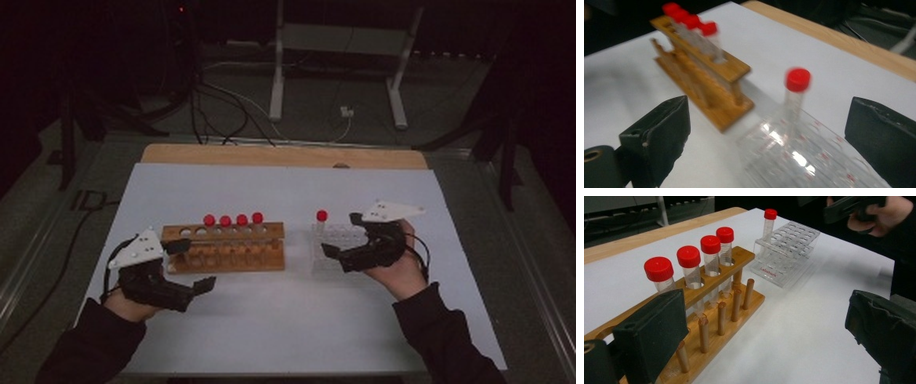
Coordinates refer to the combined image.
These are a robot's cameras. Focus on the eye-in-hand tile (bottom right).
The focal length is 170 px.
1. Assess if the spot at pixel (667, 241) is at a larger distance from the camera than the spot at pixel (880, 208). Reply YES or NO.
YES
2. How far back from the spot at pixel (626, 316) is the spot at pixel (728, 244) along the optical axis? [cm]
5.2 cm, approximately.
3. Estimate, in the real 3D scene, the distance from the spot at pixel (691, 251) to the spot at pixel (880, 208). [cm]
My estimate is 28.7 cm.
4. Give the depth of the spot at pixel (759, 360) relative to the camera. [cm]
The depth is 22.7 cm.
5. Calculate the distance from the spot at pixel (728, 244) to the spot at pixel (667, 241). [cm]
Roughly 28.4 cm.
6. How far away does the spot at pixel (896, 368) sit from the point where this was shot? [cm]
Somewhere near 6.4 cm.
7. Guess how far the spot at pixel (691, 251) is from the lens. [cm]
It's 15.8 cm away.
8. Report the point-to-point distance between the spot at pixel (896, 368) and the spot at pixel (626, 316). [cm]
Just about 18.7 cm.
